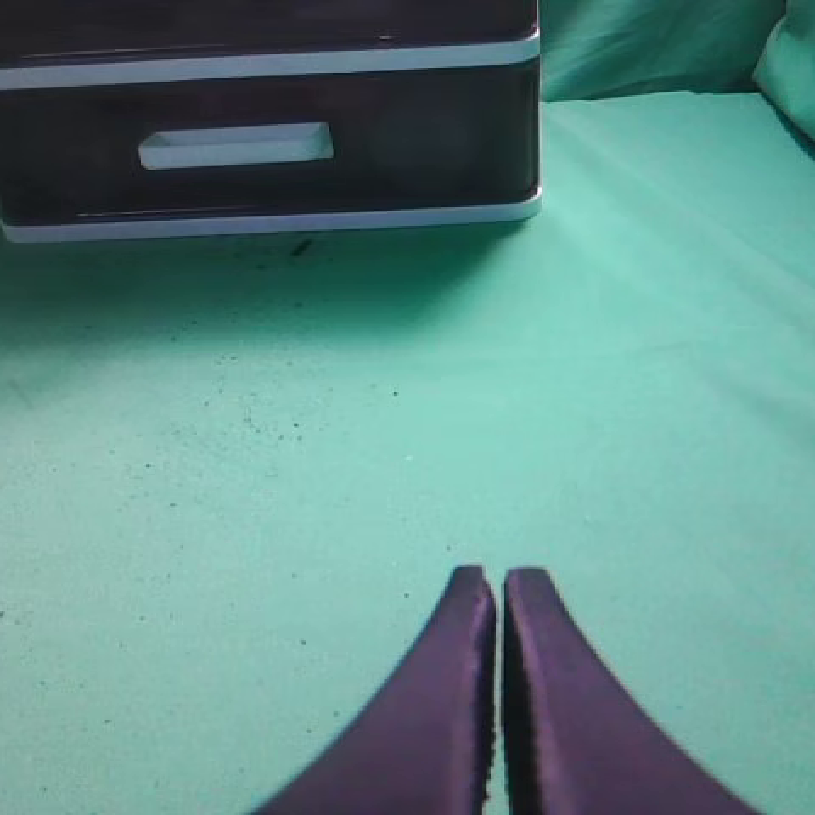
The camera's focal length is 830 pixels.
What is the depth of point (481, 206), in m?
0.482
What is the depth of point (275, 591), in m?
0.288
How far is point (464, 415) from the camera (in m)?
0.353
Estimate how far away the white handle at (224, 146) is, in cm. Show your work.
Real size ≈ 10.0 cm
Endpoints: (138, 152), (331, 140)
Size in the image = √((331 - 138)² + (152 - 140)²) = 193 px
Depth = focal length · real size / size in the image = 830 · 10.0 / 193 = 43.0 cm
